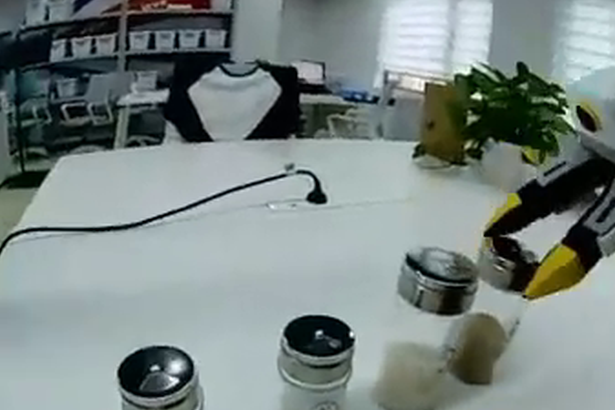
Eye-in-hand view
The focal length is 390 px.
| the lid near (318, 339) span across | 4.3 centimeters |
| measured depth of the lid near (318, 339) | 22.2 centimeters |
